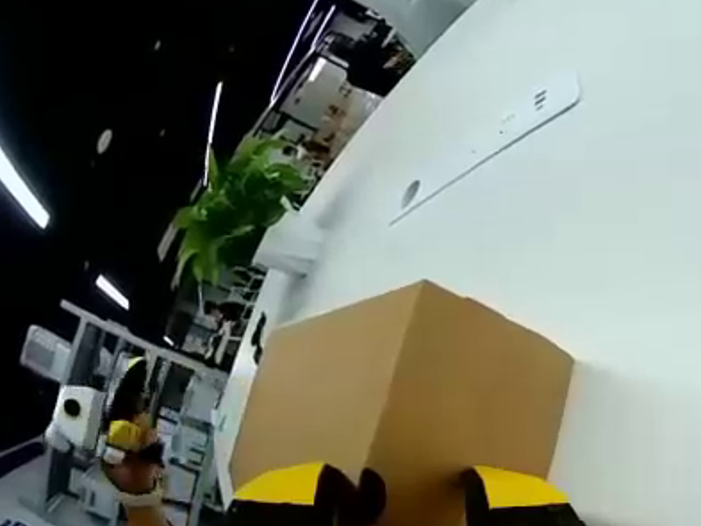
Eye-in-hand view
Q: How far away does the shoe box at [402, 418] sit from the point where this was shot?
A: approximately 10.5 centimetres
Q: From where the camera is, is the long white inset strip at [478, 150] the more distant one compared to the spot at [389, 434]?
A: yep
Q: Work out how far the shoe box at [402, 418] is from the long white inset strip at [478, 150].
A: approximately 30.3 centimetres
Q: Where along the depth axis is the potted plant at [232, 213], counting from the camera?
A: approximately 75.9 centimetres
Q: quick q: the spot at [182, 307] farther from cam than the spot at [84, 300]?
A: yep
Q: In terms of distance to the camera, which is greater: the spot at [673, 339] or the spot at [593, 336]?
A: the spot at [593, 336]
